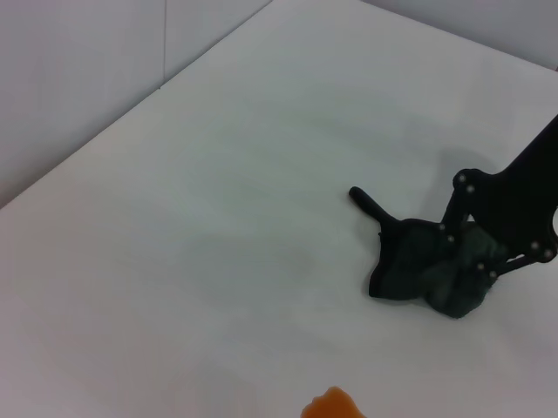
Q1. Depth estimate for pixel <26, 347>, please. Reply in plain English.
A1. It's roughly 35.1cm from the lens.

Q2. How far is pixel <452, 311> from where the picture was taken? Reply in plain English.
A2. Depth: 42.1cm.

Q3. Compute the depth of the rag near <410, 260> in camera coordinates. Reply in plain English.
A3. Estimated at 43.4cm.

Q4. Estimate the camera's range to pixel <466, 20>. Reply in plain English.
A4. The depth is 77.3cm.

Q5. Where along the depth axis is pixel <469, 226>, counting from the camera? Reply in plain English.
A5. I'd say 41.6cm.

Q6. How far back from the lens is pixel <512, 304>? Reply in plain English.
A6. It's 44.7cm away.

